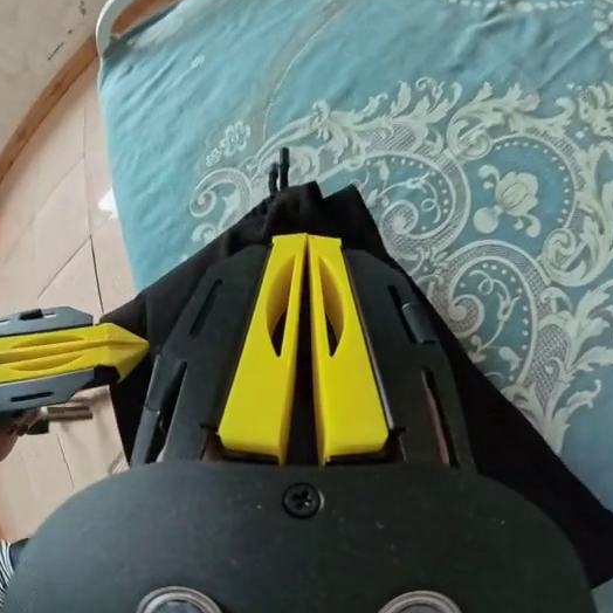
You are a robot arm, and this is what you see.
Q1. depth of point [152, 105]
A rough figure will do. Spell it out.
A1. forty-four centimetres

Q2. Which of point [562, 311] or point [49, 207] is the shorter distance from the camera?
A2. point [562, 311]

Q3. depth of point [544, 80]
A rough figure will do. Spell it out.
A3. twenty-three centimetres

